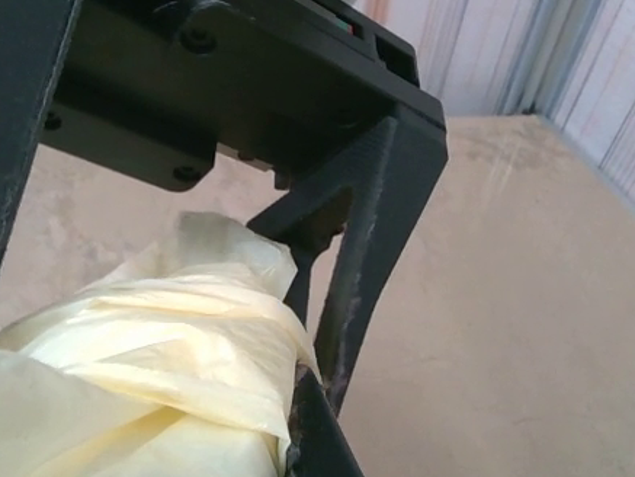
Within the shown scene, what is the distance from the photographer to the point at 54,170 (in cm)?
57.7

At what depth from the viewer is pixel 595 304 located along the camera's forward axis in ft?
1.75

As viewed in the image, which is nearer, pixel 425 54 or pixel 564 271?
pixel 564 271

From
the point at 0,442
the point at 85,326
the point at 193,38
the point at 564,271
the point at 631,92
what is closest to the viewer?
the point at 0,442

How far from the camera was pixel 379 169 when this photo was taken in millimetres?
129

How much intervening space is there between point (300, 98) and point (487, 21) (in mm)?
715

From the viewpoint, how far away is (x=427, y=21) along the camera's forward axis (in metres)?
0.74

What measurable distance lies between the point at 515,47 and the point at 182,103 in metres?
0.76

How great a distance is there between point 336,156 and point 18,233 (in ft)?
1.48

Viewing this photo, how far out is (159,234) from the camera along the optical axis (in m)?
0.53

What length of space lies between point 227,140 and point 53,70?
0.201ft

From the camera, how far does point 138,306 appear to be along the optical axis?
0.310ft

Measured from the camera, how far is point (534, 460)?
16.11 inches

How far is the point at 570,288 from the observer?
0.54m

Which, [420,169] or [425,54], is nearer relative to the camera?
[420,169]

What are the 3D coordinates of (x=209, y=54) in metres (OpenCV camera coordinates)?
(-0.023, -0.040, 0.121)

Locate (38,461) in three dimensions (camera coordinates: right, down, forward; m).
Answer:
(-0.034, 0.027, 0.069)

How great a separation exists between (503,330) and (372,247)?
399 millimetres

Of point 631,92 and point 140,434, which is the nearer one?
point 140,434

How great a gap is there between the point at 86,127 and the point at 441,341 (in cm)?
38.9

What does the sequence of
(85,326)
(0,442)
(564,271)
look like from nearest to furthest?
1. (0,442)
2. (85,326)
3. (564,271)

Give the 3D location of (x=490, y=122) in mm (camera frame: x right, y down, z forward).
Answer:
(227, -153, 763)

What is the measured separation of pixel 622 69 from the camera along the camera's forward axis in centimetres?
69.7
